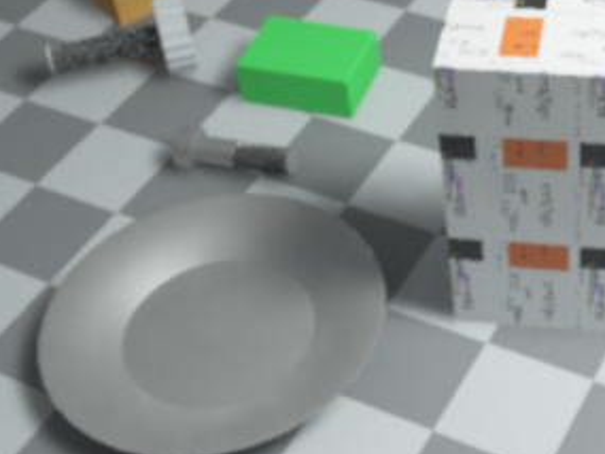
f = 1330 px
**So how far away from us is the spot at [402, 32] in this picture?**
Estimated at 84.2 cm.

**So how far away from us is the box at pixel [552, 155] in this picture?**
Estimated at 57.3 cm.

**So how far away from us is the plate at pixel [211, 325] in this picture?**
Estimated at 68.6 cm.

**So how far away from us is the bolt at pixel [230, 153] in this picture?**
Estimated at 75.5 cm.

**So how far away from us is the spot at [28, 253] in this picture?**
Estimated at 74.7 cm.

